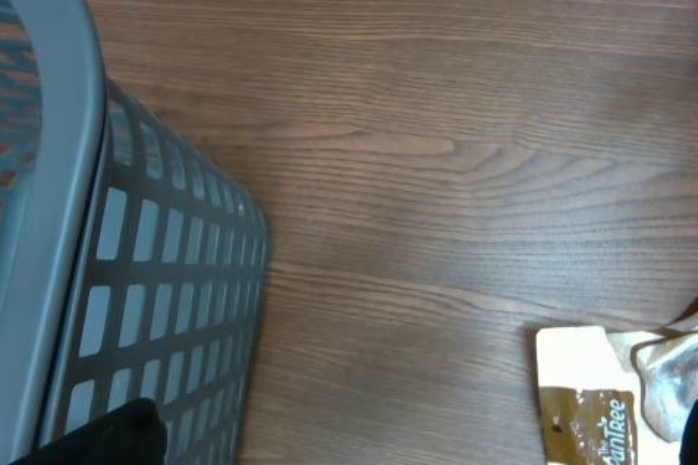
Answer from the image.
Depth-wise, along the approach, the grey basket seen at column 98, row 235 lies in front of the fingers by 79 mm.
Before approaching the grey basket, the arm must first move 103 mm left and 8 mm up.
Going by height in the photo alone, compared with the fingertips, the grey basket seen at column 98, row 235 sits higher.
